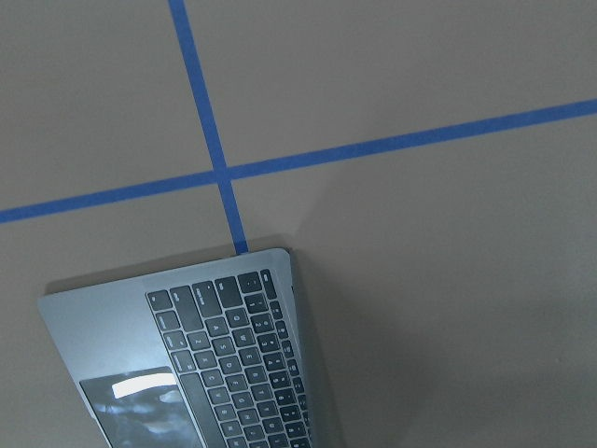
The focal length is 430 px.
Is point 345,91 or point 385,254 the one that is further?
point 385,254

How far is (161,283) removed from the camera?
338 mm

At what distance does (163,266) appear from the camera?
0.34 metres

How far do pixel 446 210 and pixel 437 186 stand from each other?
0.02 metres

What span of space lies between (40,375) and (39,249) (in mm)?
121

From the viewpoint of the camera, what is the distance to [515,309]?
1.138 feet

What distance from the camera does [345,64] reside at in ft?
0.94

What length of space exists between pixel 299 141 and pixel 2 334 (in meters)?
0.30

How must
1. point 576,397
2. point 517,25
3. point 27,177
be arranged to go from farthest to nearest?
1. point 576,397
2. point 27,177
3. point 517,25

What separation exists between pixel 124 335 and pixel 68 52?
0.22 m

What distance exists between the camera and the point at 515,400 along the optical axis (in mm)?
378

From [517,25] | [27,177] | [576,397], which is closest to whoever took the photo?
[517,25]

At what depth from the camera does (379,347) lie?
36.4 cm

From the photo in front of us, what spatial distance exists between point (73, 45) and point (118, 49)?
0.101 ft

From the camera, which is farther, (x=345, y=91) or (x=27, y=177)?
(x=27, y=177)

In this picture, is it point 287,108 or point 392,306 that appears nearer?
point 287,108

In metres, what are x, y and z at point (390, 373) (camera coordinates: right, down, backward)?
(0.079, 0.127, -0.373)

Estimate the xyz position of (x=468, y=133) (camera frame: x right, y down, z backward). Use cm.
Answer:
(11.8, -6.4, -30.0)

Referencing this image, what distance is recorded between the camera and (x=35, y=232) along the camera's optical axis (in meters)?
0.34

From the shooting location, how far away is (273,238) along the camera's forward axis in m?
0.33

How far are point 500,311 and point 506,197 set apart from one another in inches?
3.77

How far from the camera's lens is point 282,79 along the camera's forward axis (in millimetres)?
292

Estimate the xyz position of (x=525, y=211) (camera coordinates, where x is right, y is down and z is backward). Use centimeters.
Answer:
(16.7, -1.1, -31.8)
